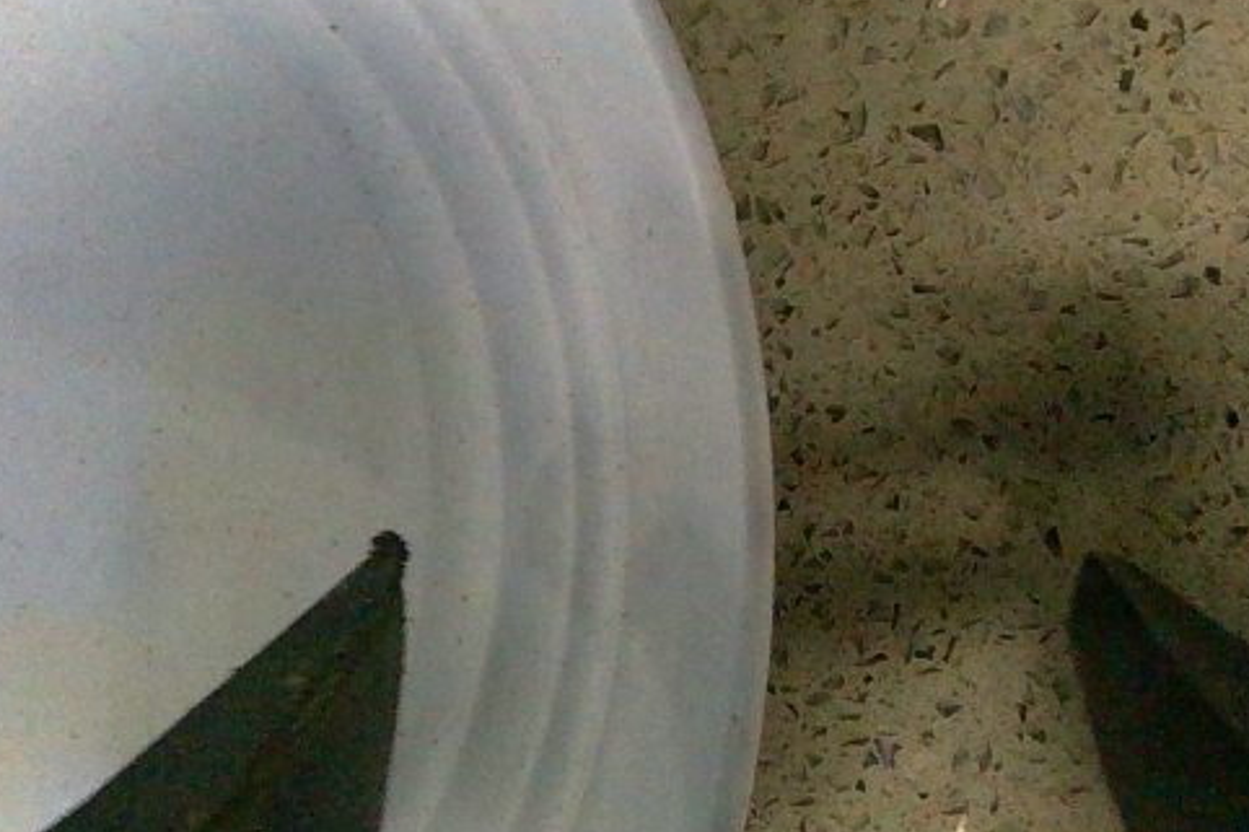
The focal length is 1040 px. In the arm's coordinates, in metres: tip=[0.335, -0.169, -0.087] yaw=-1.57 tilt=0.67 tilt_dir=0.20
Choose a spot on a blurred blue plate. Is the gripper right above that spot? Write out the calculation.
Blurred blue plate: pixel (208, 237)
Going straight down, the gripper lands at: (726, 583)
Offset right in the image ≈ -0.060 m
Offset up in the image ≈ 0.037 m
Image right, in the arm's axes = (cos(yaw), sin(yaw)) = (cos(-1.57), sin(-1.57)) = (0.001, -1.000)
Image up, in the arm's axes = (-sin(yaw), cos(yaw)) = (1.000, 0.001)
Move = offset right × image right + offset up × image up = -0.060 × (0.001, -1.000) + 0.037 × (1.000, 0.001) = (0.037, 0.060) m
Target = tip + move = (0.335, -0.169) + (0.037, 0.060) = (0.372, -0.109) m
Length of the move = √(0.037² + 0.060²) = 0.070 m
Lined up (within 0.02 m)? 0.070 ≥ 0.02, so no
